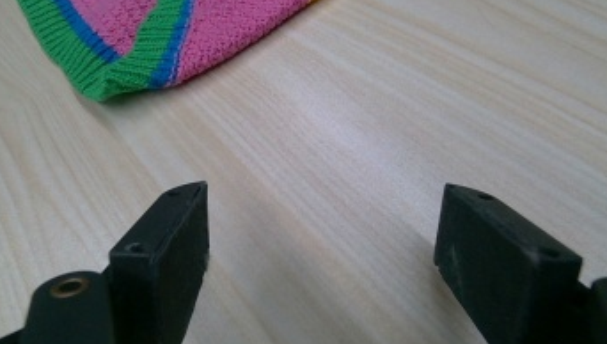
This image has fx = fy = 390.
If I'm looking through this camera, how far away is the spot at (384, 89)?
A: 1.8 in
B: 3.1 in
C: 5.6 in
C: 5.6 in
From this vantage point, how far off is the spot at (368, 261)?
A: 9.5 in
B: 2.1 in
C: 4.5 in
C: 4.5 in
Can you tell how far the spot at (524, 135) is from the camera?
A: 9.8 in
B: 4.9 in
B: 4.9 in
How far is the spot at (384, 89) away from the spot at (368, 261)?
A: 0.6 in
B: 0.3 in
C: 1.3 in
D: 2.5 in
D: 2.5 in
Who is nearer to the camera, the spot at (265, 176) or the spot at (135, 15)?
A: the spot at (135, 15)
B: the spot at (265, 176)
B: the spot at (265, 176)
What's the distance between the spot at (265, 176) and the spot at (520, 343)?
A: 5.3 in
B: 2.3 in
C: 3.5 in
C: 3.5 in
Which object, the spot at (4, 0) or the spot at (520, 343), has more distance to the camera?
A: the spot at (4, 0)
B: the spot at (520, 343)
A: the spot at (4, 0)
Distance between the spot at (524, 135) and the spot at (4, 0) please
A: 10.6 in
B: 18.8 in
A: 10.6 in
